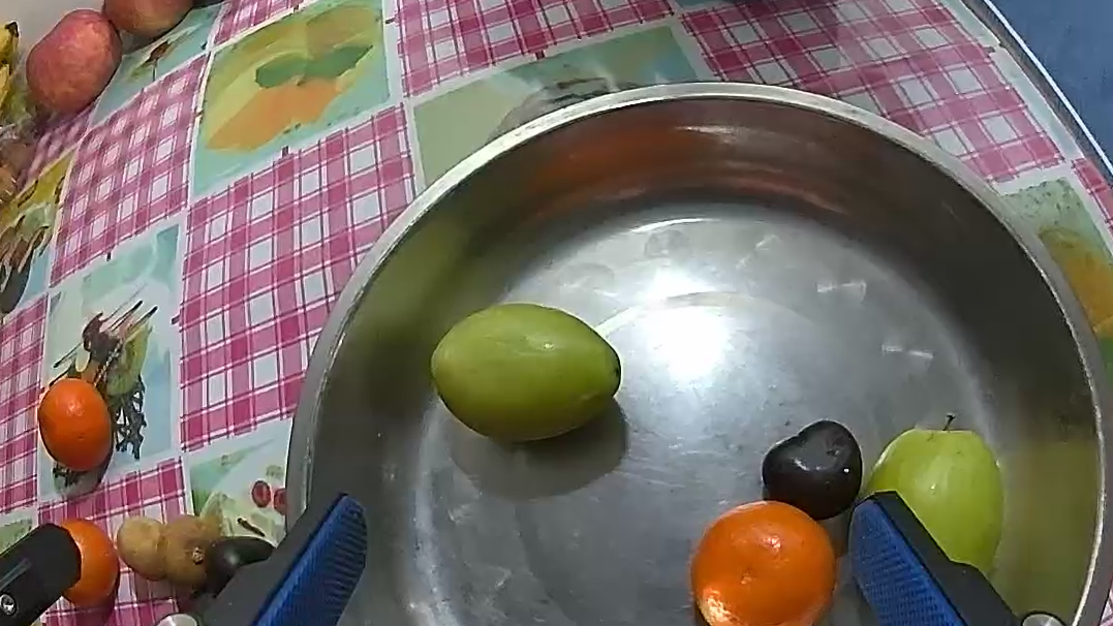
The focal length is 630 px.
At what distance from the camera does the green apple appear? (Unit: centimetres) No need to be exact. The depth is 13 cm.
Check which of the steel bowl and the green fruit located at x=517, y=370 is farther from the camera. I think the steel bowl.
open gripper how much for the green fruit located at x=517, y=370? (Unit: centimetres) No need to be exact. Close to 5 cm.
